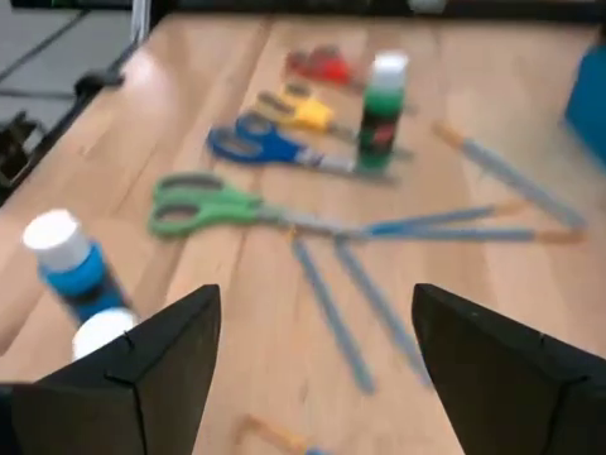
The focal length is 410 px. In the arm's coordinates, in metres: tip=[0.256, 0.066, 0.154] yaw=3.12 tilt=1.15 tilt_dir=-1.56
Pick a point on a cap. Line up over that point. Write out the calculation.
Cap: pixel (53, 238)
Going straight down, the gripper lands: below the image
Gap right in the image: about -0.129 m
Gap up in the image: about 0.080 m
Image right, in the arm's axes = (cos(yaw), sin(yaw)) = (cos(3.12), sin(3.12)) = (-1.000, 0.022)
Image up, in the arm's axes = (-sin(yaw), cos(yaw)) = (-0.022, -1.000)
Move = gap right * image right + gap up * image up = -0.129 * (-1.000, 0.022) + 0.080 * (-0.022, -1.000) = (0.127, -0.083) m
New position = tip + move = (0.256, 0.066) + (0.127, -0.083) = (0.383, -0.017) m
Distance to move = sqrt(0.127^2 + (-0.083)^2) = 0.152 m
Lined up before the move (within 0.02 m)? 0.152 >= 0.02, so no
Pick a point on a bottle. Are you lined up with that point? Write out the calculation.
Bottle: pixel (384, 90)
Going straight down, the gripper lands: below the image
Gap right in the image: about 0.072 m
Gap up in the image: about 0.253 m
Image right, in the arm's axes = (cos(yaw), sin(yaw)) = (cos(3.12), sin(3.12)) = (-1.000, 0.022)
Image up, in the arm's axes = (-sin(yaw), cos(yaw)) = (-0.022, -1.000)
Move = gap right * image right + gap up * image up = 0.072 * (-1.000, 0.022) + 0.253 * (-0.022, -1.000) = (-0.078, -0.251) m
New position = tip + move = (0.256, 0.066) + (-0.078, -0.251) = (0.178, -0.185) m
Distance to move = sqrt((-0.078)^2 + (-0.251)^2) = 0.263 m
Lined up (within 0.02 m)? 0.263 >= 0.02, so no
